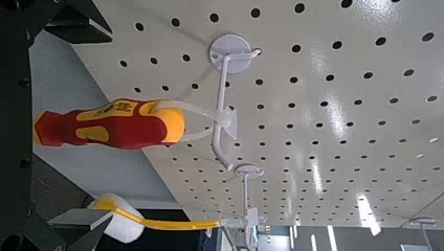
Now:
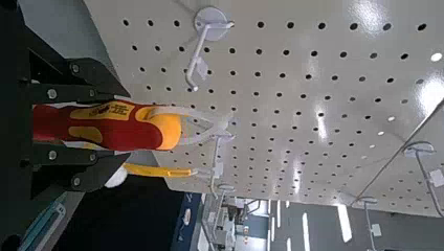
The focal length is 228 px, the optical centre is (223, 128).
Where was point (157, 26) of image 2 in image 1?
[162, 64]
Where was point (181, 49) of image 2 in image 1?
[195, 86]
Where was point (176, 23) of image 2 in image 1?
[185, 58]
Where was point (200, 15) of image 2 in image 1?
[216, 45]
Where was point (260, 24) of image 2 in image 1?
[295, 48]
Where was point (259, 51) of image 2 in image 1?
[293, 80]
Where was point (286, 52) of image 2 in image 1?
[330, 78]
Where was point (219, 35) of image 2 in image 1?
[243, 66]
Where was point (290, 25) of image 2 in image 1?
[336, 45]
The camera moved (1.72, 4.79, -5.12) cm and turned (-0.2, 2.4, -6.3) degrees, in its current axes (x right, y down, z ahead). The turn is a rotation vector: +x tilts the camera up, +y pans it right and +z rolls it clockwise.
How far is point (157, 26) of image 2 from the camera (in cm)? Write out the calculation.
Match in image 1: (162, 64)
Lens distortion: small
Corrected for the turn = (162, 64) rotated by (0.2, -2.4, 6.3) degrees = (159, 55)
Disparity in y = 55 - 26 = 29 px
Pixels from centre = 55 - 128 = -73 px
Depth = (focal length · move down - pixels from centre · move ahead) / disparity = (228 · 4.79 - (-73) · (-5.12)) / 29 = (1092.12 - 373.76) / 29 = 718.36 / 29 = 24.8 cm
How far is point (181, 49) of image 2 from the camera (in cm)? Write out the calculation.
Match in image 1: (195, 86)
Lens distortion: small
Corrected for the turn = (195, 86) rotated by (0.2, -2.4, 6.3) degrees = (190, 82)
Disparity in y = 82 - 49 = 33 px
Pixels from centre = 82 - 128 = -46 px
Depth = (focal length · move down - pixels from centre · move ahead) / disparity = (228 · 4.79 - (-46) · (-5.12)) / 33 = (1092.12 - 235.52) / 33 = 856.6 / 33 = 26.0 cm
